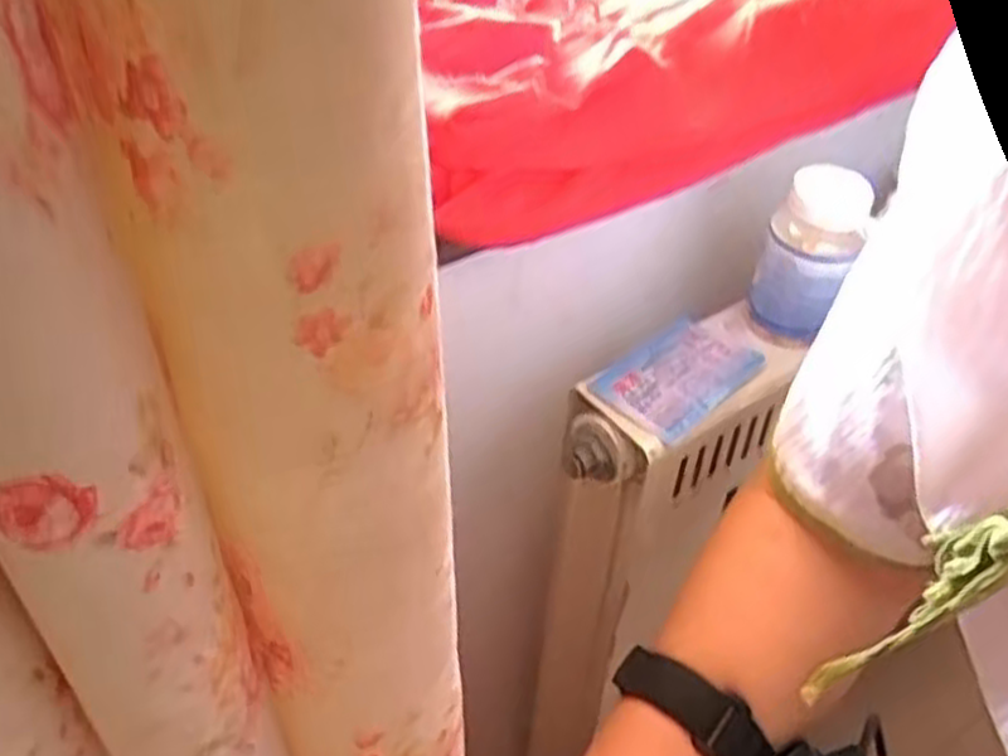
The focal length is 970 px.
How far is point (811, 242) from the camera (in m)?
0.48
